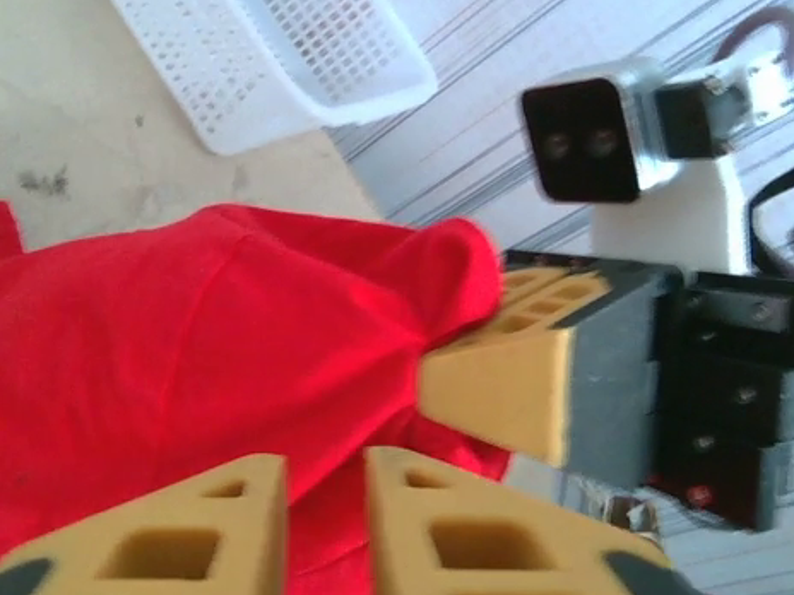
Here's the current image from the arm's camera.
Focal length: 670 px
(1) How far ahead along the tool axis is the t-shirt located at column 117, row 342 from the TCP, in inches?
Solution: around 3.3 inches
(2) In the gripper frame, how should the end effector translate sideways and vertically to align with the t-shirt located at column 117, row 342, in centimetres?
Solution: left by 5.6 centimetres, then down by 3.6 centimetres
